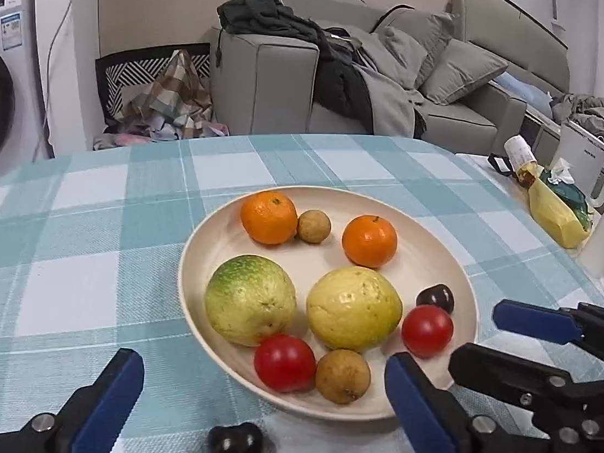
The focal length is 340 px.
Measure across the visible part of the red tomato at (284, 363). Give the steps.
Actual size ≈ 3.1 cm
Edges: (253, 363), (317, 363)
Apparent size = 317 - 253 = 64 px
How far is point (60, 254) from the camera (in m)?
0.231
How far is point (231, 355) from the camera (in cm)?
17.5
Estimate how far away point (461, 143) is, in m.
1.126
